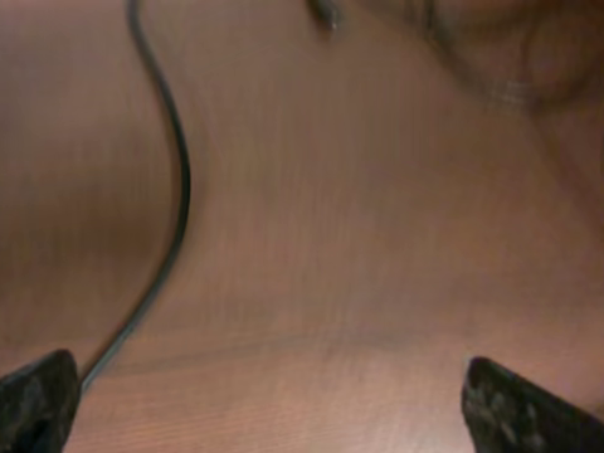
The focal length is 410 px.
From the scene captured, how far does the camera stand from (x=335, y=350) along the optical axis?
247mm

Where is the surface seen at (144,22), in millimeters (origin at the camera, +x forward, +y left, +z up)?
(309, 123, 160)

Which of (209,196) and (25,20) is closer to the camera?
(209,196)

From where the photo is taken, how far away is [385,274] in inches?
10.67

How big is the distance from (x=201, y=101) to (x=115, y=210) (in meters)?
0.10

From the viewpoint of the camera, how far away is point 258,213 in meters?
0.27

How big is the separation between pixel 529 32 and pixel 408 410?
350 mm

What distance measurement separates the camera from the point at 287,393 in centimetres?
23.3

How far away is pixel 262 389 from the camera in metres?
0.23

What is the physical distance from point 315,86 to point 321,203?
0.10 m

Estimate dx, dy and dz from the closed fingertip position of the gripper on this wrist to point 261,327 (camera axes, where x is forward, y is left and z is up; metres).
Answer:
(0.149, 0.018, -0.026)

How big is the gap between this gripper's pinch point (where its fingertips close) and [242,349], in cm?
15.0

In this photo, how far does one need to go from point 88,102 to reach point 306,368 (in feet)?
0.76

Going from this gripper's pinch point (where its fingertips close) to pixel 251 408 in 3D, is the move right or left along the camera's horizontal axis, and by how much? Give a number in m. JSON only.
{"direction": "left", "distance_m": 0.022}

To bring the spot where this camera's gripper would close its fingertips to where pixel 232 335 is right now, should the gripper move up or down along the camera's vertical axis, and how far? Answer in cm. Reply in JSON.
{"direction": "down", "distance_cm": 3.0}

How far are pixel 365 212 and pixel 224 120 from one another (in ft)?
0.39

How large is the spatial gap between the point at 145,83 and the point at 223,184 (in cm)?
9.9

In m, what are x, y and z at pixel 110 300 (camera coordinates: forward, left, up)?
(0.232, 0.113, -0.043)

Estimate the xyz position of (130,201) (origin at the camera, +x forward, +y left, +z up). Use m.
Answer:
(0.255, 0.111, 0.016)

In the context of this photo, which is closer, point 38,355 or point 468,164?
point 38,355

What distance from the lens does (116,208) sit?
0.25 m

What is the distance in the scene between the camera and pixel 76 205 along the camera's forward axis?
0.814ft

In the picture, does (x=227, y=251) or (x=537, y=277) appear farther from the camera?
(x=537, y=277)

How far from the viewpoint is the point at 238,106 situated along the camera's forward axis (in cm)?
29.7

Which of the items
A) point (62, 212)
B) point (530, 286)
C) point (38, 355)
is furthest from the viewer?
point (530, 286)

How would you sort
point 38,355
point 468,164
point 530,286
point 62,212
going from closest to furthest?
point 38,355, point 62,212, point 530,286, point 468,164

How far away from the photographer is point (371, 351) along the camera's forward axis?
0.25 meters
